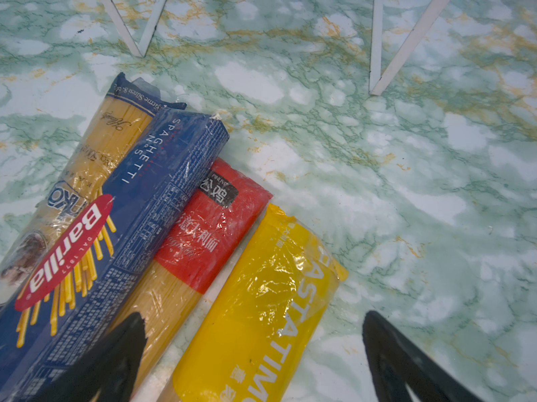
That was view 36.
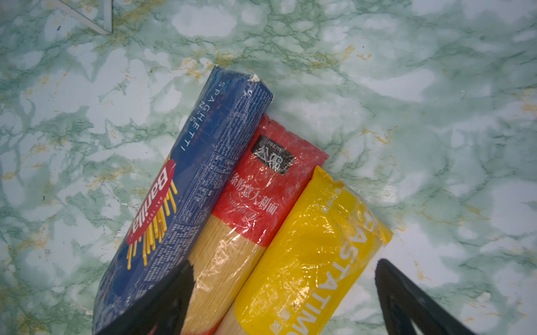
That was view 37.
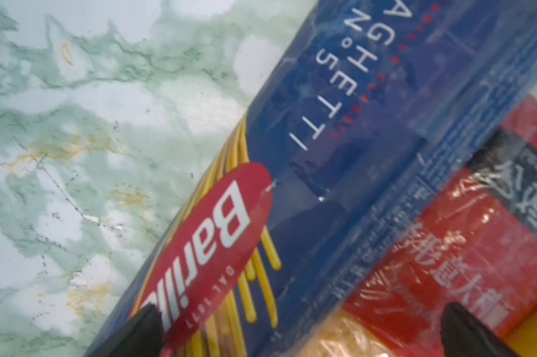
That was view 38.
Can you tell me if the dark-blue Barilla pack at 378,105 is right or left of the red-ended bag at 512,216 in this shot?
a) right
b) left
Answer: b
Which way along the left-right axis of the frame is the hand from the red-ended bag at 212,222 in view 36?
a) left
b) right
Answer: b
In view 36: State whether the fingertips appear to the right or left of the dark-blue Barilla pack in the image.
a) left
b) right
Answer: b
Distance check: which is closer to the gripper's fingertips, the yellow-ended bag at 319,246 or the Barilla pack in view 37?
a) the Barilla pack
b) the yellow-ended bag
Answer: b
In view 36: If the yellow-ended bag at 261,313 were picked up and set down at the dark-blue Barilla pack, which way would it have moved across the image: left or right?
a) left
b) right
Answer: a
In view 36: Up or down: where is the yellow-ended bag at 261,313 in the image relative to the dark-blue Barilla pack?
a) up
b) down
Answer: b
